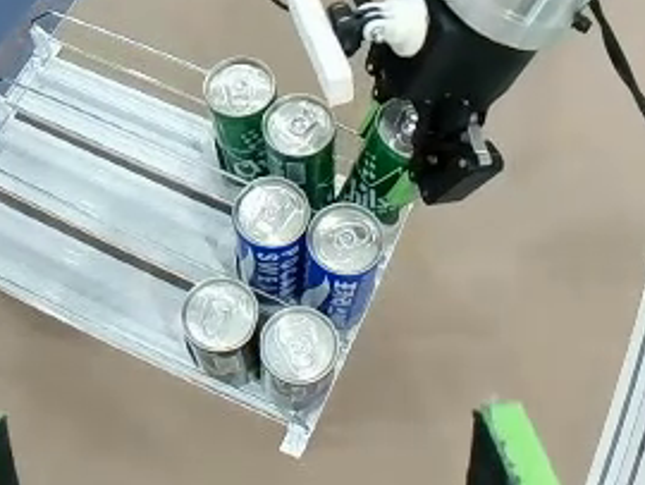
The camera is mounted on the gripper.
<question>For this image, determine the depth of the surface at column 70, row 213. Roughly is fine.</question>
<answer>706 mm</answer>
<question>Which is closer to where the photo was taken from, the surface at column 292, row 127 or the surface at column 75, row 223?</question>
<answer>The surface at column 292, row 127</answer>
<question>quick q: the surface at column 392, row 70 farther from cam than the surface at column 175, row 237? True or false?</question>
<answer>False</answer>
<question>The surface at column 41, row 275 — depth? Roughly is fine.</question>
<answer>685 mm</answer>
